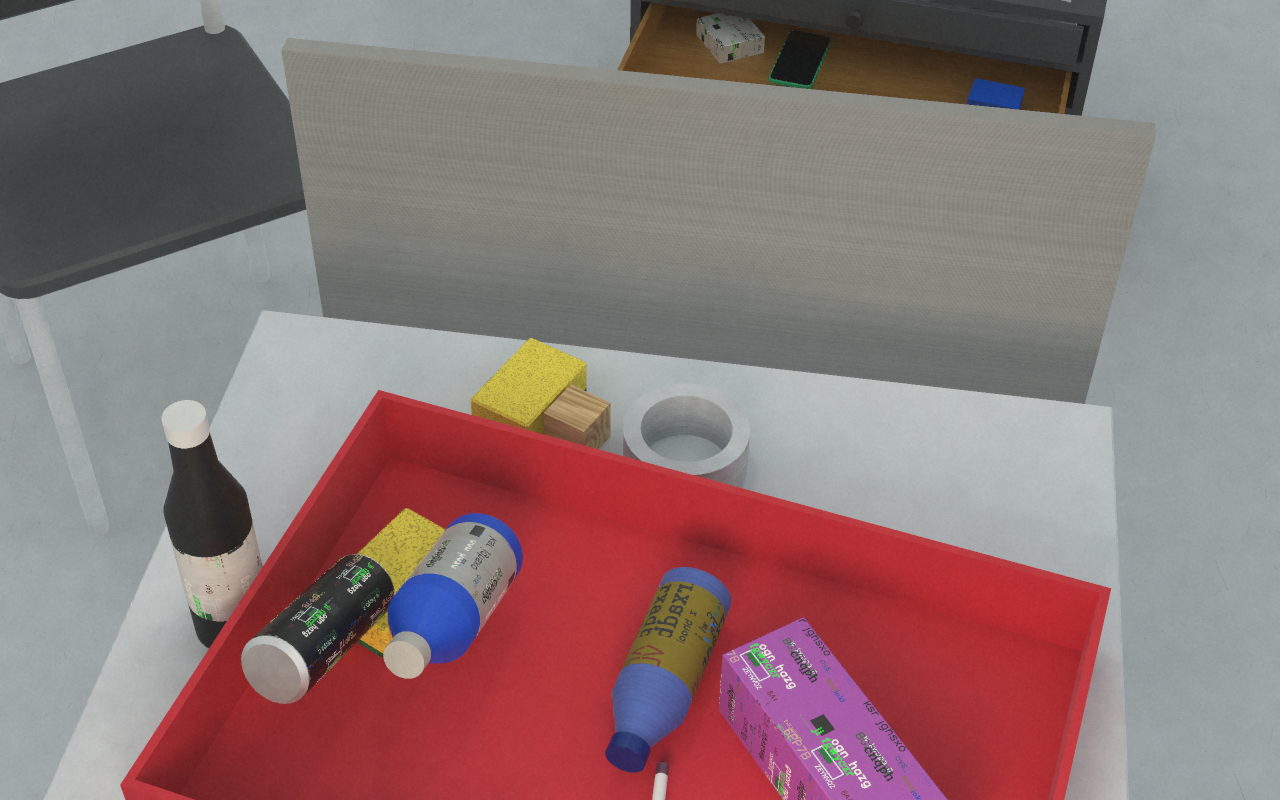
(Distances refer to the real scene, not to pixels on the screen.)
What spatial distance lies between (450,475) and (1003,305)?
0.581m

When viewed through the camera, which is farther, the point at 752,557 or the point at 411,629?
the point at 752,557

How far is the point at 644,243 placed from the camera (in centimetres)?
175.1

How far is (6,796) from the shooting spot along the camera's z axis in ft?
7.094

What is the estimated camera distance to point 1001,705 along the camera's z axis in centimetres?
134.8

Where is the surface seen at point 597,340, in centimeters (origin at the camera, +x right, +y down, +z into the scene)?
(-4.4, -6.1, 185.4)

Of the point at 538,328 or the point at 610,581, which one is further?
the point at 538,328

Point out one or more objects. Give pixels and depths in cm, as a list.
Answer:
- sponge (528, 386): 153.0 cm

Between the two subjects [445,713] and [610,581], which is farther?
[610,581]

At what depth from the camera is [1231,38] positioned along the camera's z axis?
3.316 m

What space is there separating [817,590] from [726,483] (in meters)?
0.118

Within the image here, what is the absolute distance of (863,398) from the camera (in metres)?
1.578

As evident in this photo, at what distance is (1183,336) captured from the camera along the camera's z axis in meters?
2.751

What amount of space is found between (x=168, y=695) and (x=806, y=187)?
28.90 inches

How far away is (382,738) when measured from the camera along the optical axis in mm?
1322

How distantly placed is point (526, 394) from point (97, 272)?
86.1cm

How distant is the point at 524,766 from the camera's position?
4.285ft

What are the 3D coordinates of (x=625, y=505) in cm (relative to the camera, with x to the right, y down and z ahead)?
(-1.2, 8.5, 145.4)
